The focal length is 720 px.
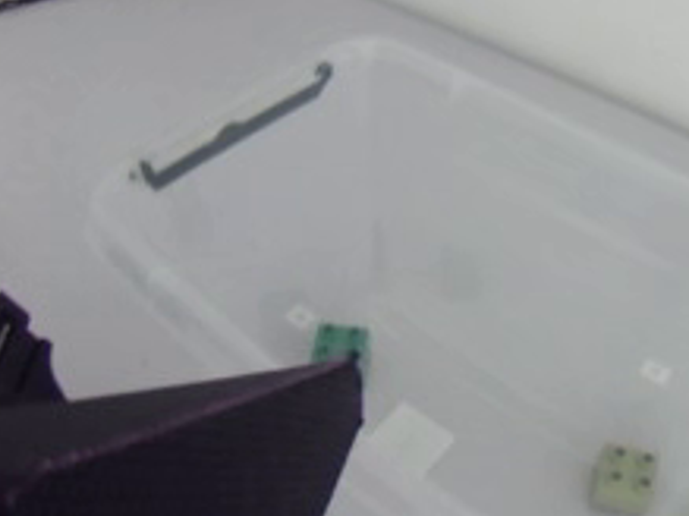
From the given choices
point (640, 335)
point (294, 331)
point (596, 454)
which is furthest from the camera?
point (294, 331)

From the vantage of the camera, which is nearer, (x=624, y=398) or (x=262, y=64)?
(x=624, y=398)

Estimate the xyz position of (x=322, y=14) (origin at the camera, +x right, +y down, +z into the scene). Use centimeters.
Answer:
(-3.4, -27.0, 77.9)

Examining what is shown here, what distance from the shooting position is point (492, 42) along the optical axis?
71.8cm

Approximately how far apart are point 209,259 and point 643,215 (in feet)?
0.716

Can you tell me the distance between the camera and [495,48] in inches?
28.19

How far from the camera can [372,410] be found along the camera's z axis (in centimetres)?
42.0

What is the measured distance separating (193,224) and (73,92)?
0.422 meters

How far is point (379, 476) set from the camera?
0.654 ft

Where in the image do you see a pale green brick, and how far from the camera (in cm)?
(627, 479), 34.7 cm

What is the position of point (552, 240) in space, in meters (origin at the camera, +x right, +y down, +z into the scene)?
(0.102, -0.008, 0.343)

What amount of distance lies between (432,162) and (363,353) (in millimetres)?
121

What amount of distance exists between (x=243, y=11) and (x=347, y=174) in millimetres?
466

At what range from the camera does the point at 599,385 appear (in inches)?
16.42

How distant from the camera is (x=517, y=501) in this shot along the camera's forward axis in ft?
1.211

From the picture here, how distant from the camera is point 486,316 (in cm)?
40.8

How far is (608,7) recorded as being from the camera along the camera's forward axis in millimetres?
593

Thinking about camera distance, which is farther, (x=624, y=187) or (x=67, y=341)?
(x=67, y=341)
